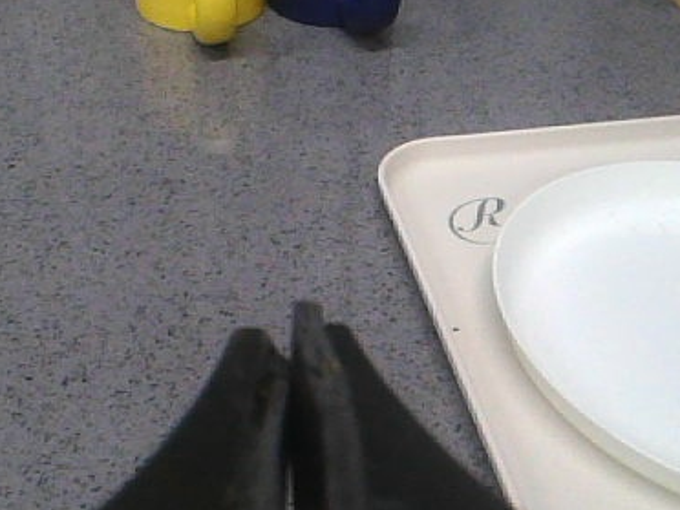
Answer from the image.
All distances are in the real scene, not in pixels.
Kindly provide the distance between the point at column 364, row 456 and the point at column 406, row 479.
Approx. 0.5 cm.

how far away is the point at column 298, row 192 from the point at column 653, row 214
Approx. 16.2 cm.

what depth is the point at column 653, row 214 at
Approx. 41.7 cm.

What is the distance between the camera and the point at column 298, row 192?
Approx. 42.9 cm.

